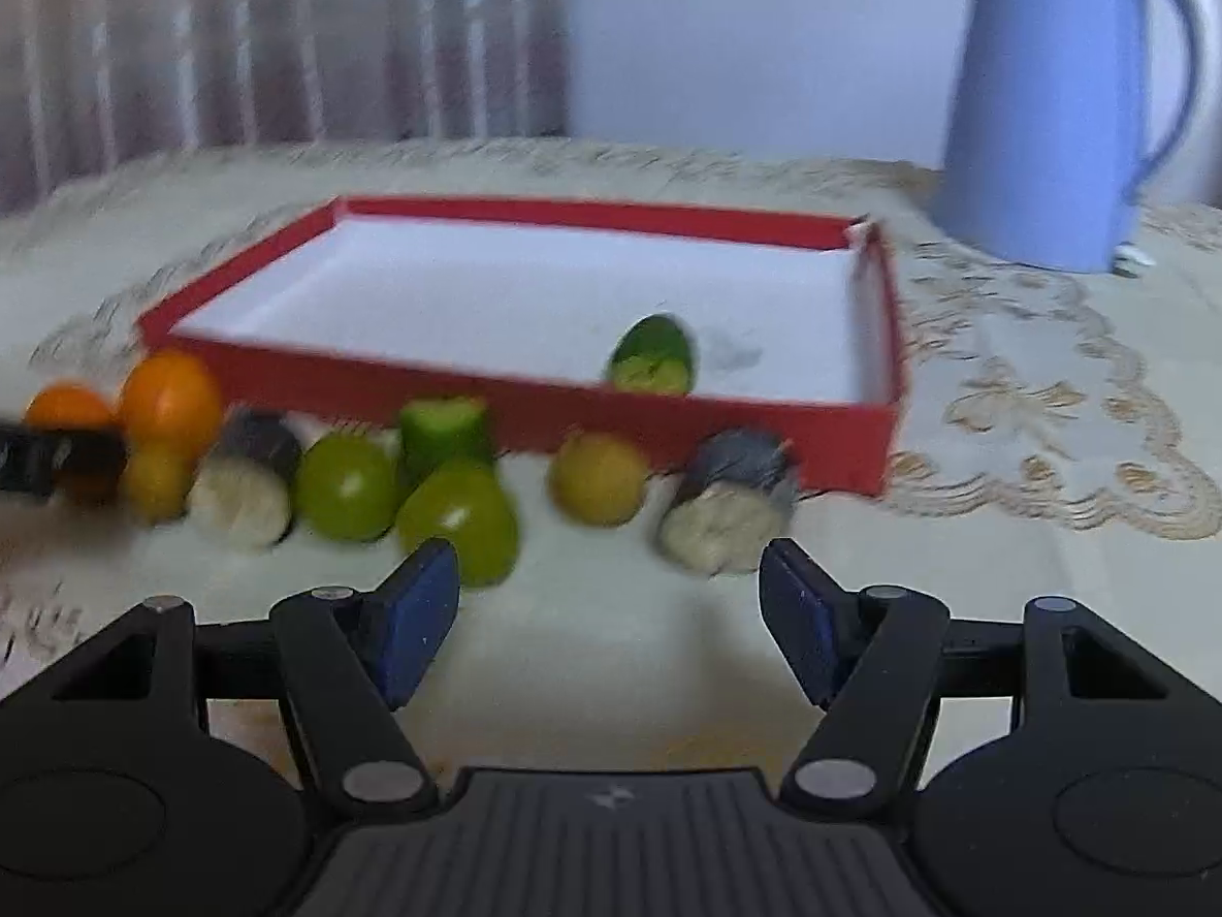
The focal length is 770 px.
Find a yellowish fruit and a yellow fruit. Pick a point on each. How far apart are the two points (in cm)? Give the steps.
Yellowish fruit: at (597, 476), depth ≈ 22.6 cm
Yellow fruit: at (155, 481), depth ≈ 22.3 cm
Difference in the image plane ≈ 14.7 cm
Depth difference = 22.6 − 22.3 = 0.3 cm
Distance = √(difference in the image plane² + depth difference²) = √(14.7² + 0.3²) = 14.7 cm
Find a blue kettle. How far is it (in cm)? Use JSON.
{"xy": [1050, 159], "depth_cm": 42.1}
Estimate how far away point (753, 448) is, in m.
0.216
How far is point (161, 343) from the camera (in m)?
0.293
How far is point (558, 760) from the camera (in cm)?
15.7
